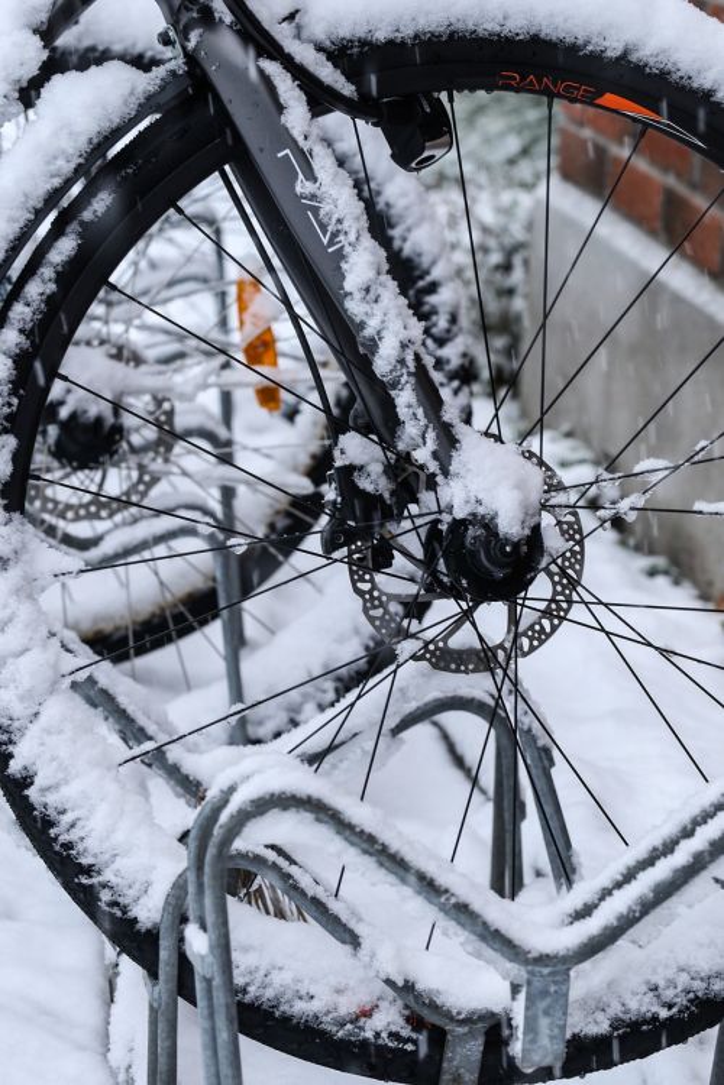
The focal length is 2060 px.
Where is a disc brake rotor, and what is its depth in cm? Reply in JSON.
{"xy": [494, 651], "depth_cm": 143.6}
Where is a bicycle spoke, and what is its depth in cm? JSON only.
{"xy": [545, 284], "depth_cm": 148.0}
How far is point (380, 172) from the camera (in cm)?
170.0
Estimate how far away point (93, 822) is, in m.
1.316
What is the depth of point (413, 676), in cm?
145.3
